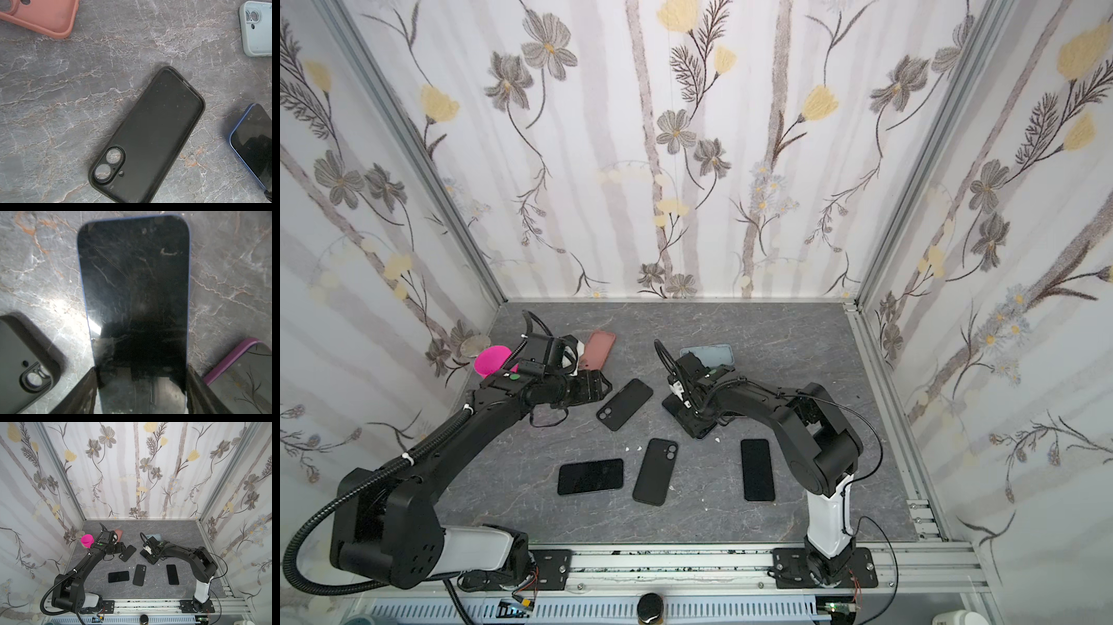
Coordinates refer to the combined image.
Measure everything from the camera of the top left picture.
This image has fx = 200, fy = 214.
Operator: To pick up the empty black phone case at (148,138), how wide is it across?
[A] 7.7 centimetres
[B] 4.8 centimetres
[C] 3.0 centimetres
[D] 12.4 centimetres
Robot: [A]
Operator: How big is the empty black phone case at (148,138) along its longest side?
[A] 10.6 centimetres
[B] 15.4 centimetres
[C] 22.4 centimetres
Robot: [B]
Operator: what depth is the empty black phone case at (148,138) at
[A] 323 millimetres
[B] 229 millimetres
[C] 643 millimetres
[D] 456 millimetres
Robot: [B]
